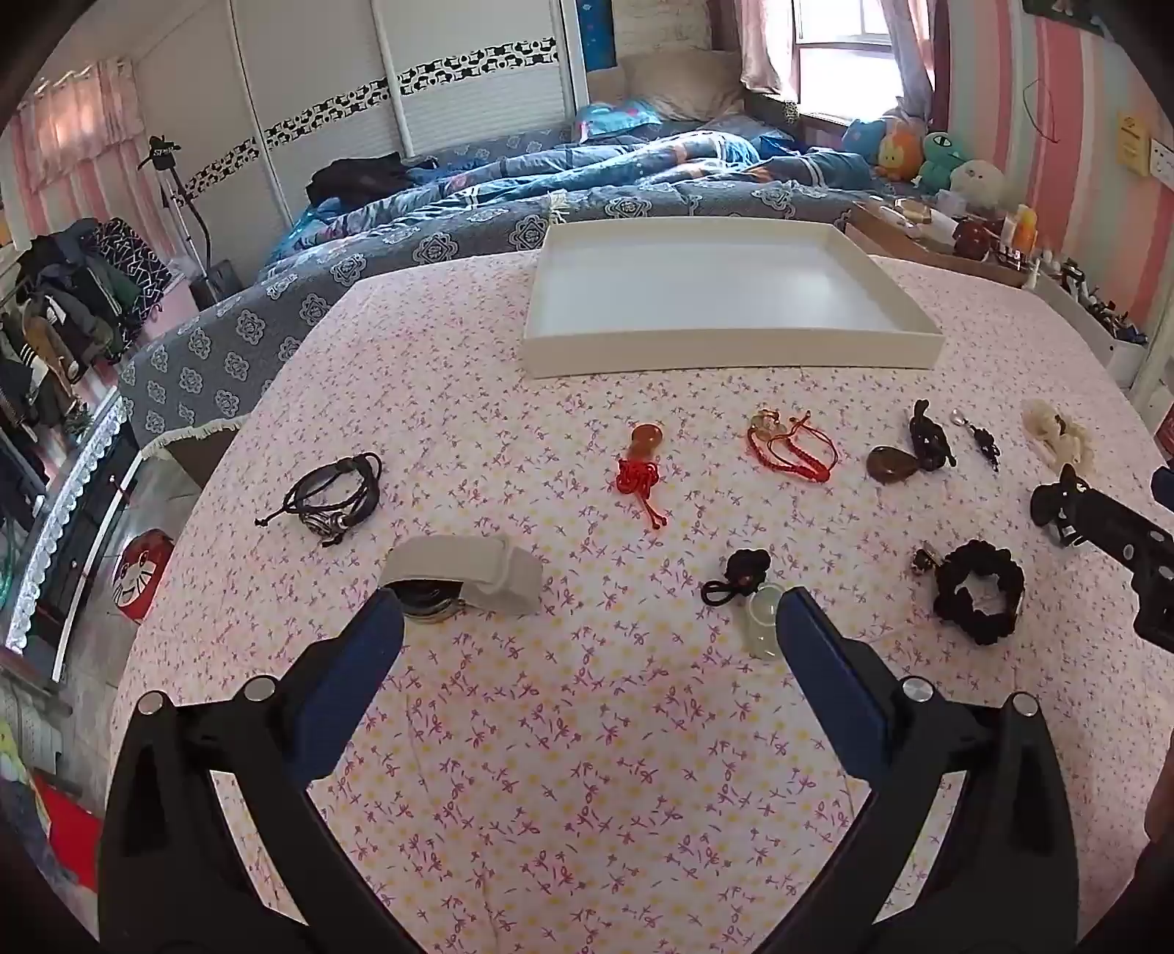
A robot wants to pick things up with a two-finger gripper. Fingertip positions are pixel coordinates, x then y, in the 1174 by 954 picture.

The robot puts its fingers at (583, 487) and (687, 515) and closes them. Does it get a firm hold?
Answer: No

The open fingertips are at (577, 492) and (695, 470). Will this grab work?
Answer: Yes

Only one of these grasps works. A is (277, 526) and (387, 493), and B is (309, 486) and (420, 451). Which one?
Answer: A

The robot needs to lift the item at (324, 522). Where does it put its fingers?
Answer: [[280, 546], [382, 455]]

